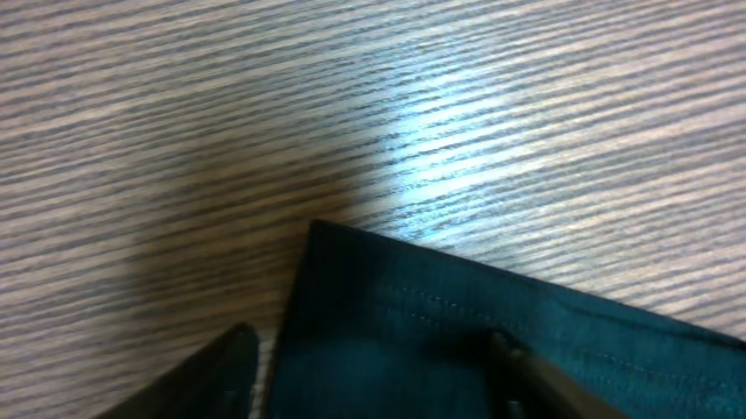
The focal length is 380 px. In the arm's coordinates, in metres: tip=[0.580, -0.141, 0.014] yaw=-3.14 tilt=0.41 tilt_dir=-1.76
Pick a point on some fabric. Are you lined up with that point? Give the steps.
Fabric: at (398, 304)
Going straight down, the gripper lands at: (366, 321)
Error right in the picture ≈ 0.009 m
Error up in the picture ≈ 0.005 m
Picture right, in the arm's axes = (cos(yaw), sin(yaw)) = (cos(-3.14), sin(-3.14)) = (-1.000, -0.002)
Picture up, in the arm's axes = (-sin(yaw), cos(yaw)) = (0.002, -1.000)
Move = error right × picture right + error up × picture up = 0.009 × (-1.000, -0.002) + 0.005 × (0.002, -1.000) = (-0.009, -0.005) m
New position = tip + move = (0.580, -0.141) + (-0.009, -0.005) = (0.571, -0.146) m
Length of the move = √((-0.009)² + (-0.005)²) = 0.010 m
Lined up (within 0.02 m)? 0.010 < 0.02, so yes
